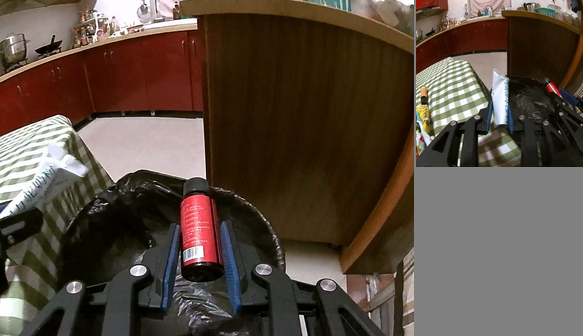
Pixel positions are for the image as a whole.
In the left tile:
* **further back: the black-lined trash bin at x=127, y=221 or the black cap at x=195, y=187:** The black-lined trash bin
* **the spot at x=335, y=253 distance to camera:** 69.4 centimeters
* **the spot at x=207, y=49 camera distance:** 41.3 centimeters
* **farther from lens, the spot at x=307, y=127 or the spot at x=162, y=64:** The spot at x=162, y=64
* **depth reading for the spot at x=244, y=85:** 44.0 centimeters
